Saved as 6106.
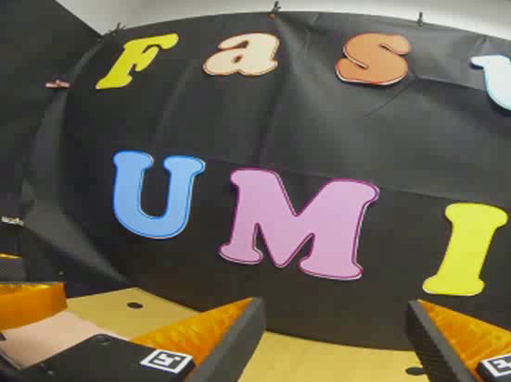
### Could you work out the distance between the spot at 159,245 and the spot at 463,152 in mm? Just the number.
902

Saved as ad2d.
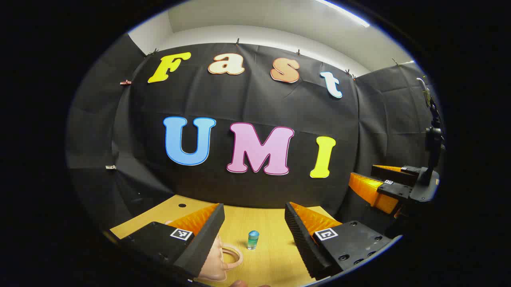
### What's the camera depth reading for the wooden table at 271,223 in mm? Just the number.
625

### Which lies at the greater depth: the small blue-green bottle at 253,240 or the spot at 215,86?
spot at 215,86

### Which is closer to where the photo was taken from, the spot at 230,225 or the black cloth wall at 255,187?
spot at 230,225

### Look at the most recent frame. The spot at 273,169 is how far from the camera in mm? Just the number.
744

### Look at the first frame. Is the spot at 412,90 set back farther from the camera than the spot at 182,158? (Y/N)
N.

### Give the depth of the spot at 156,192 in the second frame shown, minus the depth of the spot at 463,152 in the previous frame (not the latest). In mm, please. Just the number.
142

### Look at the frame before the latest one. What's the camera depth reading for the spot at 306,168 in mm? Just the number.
662

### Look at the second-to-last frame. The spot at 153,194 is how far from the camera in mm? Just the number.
847

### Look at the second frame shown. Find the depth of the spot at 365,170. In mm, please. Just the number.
738

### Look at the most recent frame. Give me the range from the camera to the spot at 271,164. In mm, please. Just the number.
741

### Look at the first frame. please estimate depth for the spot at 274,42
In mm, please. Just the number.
746

